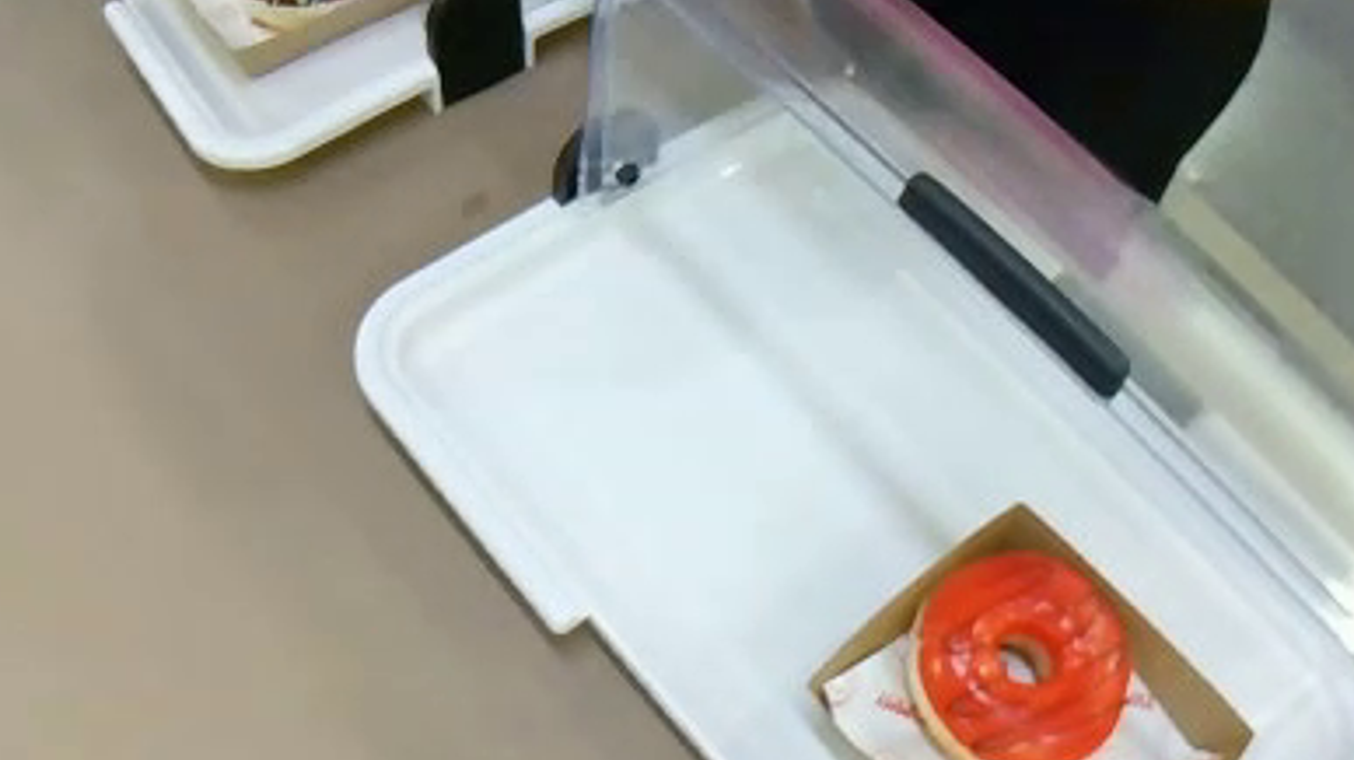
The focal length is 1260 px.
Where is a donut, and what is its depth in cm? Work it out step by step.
Location: (1026, 607)
Edges: (911, 667), (1128, 667)
Apparent span = 1128 − 911 = 217 px
Actual span ≈ 9.0 cm
Distance from the camera = focal length × actual span ÷ apparent span = 1260 × 9.0 ÷ 217 = 52.3 cm
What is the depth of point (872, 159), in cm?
40.8
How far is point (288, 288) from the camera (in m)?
0.565
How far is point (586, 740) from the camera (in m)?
0.490
